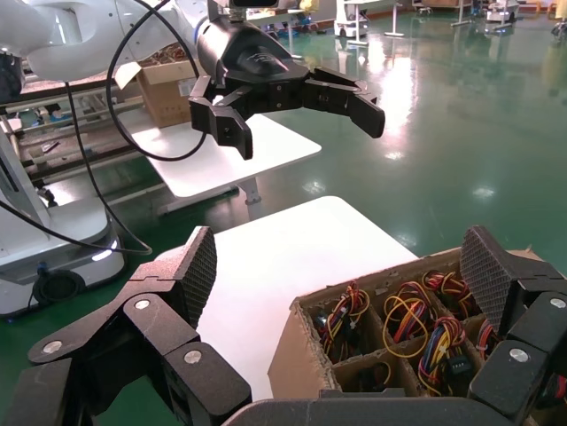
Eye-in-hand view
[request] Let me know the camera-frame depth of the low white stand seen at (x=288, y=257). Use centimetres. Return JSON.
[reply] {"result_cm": 96.4}
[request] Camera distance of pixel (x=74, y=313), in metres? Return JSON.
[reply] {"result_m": 1.760}
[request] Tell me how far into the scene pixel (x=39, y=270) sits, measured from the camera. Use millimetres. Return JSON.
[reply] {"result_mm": 1688}
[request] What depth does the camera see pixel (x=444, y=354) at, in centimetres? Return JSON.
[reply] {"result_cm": 38.3}
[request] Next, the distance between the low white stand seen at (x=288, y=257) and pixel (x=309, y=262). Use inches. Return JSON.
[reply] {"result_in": 2.2}
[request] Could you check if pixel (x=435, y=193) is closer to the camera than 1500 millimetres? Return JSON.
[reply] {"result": false}
